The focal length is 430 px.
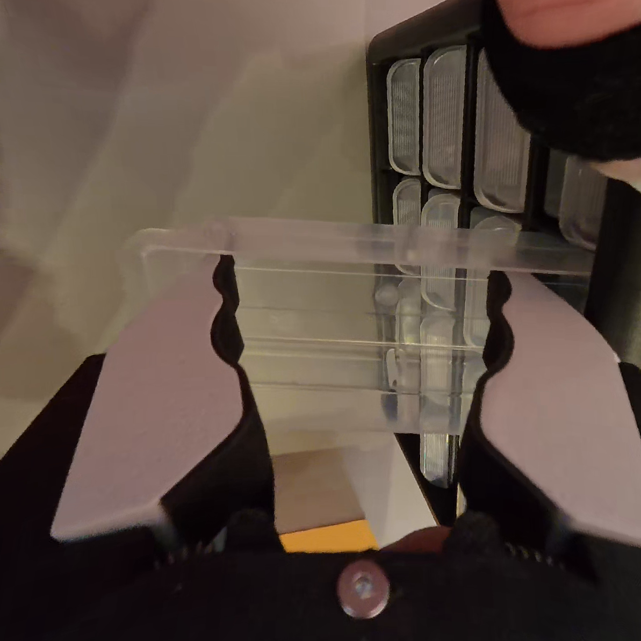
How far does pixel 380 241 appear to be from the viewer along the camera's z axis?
5.03 inches

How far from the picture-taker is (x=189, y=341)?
0.09m

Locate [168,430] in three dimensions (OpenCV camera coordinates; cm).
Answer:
(-2.4, 1.8, 7.6)

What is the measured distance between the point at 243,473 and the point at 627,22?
0.08 meters

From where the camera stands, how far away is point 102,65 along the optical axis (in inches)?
9.07

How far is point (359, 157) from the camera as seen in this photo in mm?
271

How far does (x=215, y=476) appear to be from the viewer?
0.226 ft

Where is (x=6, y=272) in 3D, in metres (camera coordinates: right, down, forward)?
(-0.181, -0.030, 0.271)

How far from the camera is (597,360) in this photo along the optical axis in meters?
0.08

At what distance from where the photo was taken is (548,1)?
0.04 meters

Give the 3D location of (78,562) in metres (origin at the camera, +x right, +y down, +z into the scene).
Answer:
(-0.030, 0.030, 0.060)

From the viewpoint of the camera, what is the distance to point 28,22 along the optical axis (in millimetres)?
218

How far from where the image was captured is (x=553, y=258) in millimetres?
113
